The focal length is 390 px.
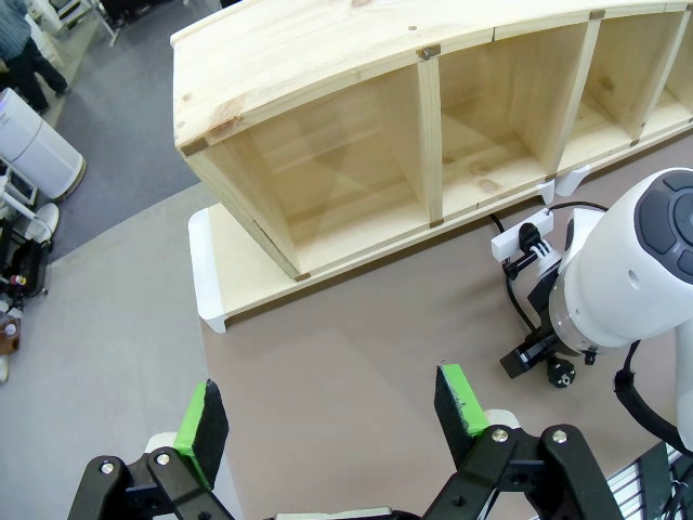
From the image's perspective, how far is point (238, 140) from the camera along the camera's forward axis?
0.418 meters

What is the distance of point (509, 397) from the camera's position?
0.455 m

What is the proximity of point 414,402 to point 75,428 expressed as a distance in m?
1.907

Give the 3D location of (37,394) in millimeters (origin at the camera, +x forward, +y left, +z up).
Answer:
(1662, 1770, -739)

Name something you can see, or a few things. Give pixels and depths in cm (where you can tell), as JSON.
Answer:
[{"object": "shelf", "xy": [325, 65], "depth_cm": 27.1}, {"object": "power strip", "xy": [505, 246]}]

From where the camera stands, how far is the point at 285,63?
0.282 m

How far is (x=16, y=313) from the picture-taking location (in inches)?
75.31

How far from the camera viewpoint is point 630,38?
0.372 metres

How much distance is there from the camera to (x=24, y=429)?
1.591m

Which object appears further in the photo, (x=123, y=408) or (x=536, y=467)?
(x=123, y=408)

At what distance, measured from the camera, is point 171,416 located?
145.8cm

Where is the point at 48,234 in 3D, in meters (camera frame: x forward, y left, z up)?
(2.094, 1.999, 0.210)

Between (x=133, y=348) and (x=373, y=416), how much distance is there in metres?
1.556

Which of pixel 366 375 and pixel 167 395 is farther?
pixel 167 395

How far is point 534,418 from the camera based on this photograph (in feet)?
1.429

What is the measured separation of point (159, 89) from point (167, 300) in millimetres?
1714

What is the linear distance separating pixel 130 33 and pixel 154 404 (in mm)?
3762

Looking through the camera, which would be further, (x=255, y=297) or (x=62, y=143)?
(x=62, y=143)
